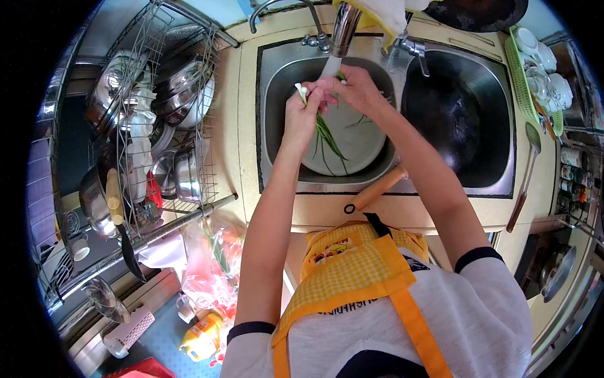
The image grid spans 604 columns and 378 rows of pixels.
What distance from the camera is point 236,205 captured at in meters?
0.525

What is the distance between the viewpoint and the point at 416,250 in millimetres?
363

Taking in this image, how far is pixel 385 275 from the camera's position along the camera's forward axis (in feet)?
0.633

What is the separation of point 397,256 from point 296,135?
220mm

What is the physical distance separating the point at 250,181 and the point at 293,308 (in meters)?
0.391

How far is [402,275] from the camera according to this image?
18.3cm

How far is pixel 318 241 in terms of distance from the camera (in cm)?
42.2

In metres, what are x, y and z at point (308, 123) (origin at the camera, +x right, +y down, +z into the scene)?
(-0.021, -0.118, 0.283)

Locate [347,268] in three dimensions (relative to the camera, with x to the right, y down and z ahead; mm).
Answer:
(32, 83, 227)

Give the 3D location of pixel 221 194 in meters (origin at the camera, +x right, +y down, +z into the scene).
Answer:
(-0.296, -0.017, 0.520)

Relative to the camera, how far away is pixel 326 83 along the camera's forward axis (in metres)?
0.266

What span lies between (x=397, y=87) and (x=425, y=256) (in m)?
0.405

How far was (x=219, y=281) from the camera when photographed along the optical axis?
48.6cm

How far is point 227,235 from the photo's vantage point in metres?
0.509

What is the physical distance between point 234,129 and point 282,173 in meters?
0.297

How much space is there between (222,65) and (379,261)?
65.0 cm

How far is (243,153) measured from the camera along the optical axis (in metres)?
0.488
